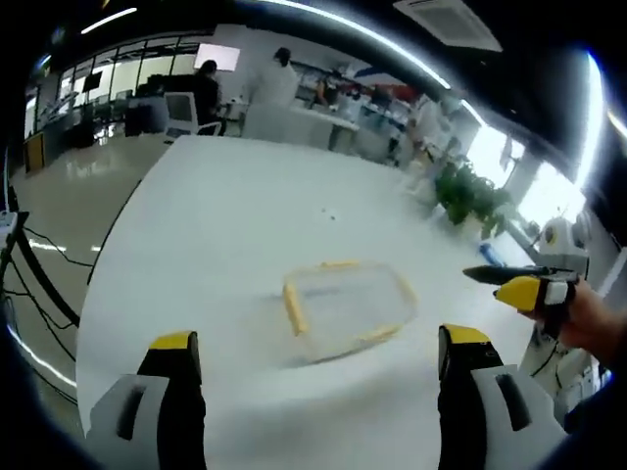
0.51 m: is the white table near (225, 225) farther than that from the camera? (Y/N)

N.

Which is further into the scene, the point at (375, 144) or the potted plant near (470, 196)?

The point at (375, 144).

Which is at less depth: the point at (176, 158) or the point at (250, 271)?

The point at (250, 271).

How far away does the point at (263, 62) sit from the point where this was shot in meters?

1.608 m.

